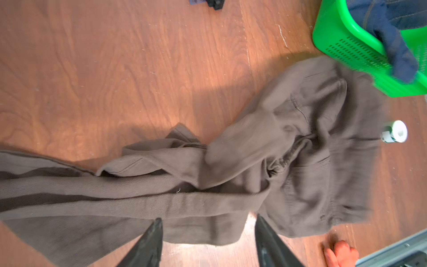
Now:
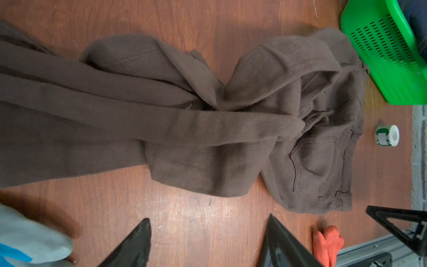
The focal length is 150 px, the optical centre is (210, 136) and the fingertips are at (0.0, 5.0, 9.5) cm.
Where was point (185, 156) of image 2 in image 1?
[184, 219]
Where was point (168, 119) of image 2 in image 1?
[165, 203]
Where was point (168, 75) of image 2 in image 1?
[157, 169]
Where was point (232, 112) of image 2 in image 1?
[210, 193]
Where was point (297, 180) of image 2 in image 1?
[292, 212]
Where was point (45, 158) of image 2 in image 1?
[88, 246]
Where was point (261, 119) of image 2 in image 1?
[231, 199]
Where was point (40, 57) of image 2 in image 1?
[73, 183]
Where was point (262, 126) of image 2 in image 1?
[233, 203]
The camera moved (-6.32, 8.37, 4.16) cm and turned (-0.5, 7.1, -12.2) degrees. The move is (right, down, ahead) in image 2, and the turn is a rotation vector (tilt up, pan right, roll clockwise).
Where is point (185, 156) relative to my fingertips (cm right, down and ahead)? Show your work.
Match in image 1: (184, 219)
Lens distortion: small, but non-square pixels can throw off triangulation
Estimated depth ≈ 18.6 cm
Right of the camera ≈ -3.2 cm
Down from the camera ≈ 2.3 cm
From the fingertips = (right, down, depth) - fingertips = (-3.2, 2.3, 18.6) - (0.0, 5.0, 9.5) = (-3.2, -2.7, 9.1) cm
Between the fingers? no
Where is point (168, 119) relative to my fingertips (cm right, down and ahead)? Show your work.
Match in image 1: (165, 203)
Lens distortion: small, but non-square pixels can throw off triangulation
Estimated depth ≈ 15.8 cm
Right of the camera ≈ -4.4 cm
Down from the camera ≈ -1.6 cm
From the fingertips = (right, down, depth) - fingertips = (-4.4, -1.6, 15.8) - (0.0, 5.0, 9.5) = (-4.4, -6.6, 6.3) cm
Between the fingers? no
